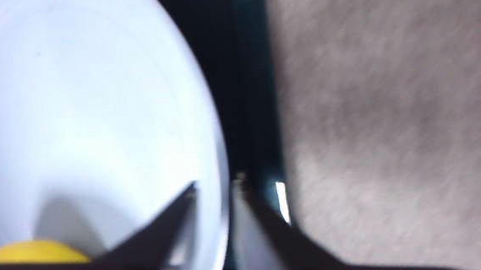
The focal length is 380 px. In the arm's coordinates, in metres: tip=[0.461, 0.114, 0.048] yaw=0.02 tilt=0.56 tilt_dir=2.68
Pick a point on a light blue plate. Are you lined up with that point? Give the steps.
Light blue plate: at (66, 84)
Spot straight below the gripper: (216, 190)
Offset right in the image: about -0.093 m
Offset up in the image: about 0.034 m
Image right, in the arm's axes = (cos(yaw), sin(yaw)) = (cos(0.02), sin(0.02)) = (1.000, 0.020)
Image up, in the arm's axes = (-sin(yaw), cos(yaw)) = (-0.020, 1.000)
Move = offset right * image right + offset up * image up = -0.093 * (1.000, 0.020) + 0.034 * (-0.020, 1.000) = (-0.094, 0.032) m
New position = tip + move = (0.461, 0.114) + (-0.094, 0.032) = (0.367, 0.146) m
Distance to move = sqrt((-0.094)^2 + 0.032^2) = 0.099 m
Lined up (within 0.02 m)? 0.099 >= 0.02, so no
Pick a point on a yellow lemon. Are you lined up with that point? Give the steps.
Yellow lemon: at (32, 253)
Spot straight below the gripper: (216, 190)
Offset right in the image: about -0.116 m
Offset up in the image: about -0.057 m
Image right, in the arm's axes = (cos(yaw), sin(yaw)) = (cos(0.02), sin(0.02)) = (1.000, 0.020)
Image up, in the arm's axes = (-sin(yaw), cos(yaw)) = (-0.020, 1.000)
Move = offset right * image right + offset up * image up = -0.116 * (1.000, 0.020) + (-0.057) * (-0.020, 1.000) = (-0.115, -0.059) m
New position = tip + move = (0.461, 0.114) + (-0.115, -0.059) = (0.346, 0.055) m
Distance to move = sqrt((-0.115)^2 + (-0.059)^2) = 0.129 m
Lined up (within 0.02 m)? 0.129 >= 0.02, so no
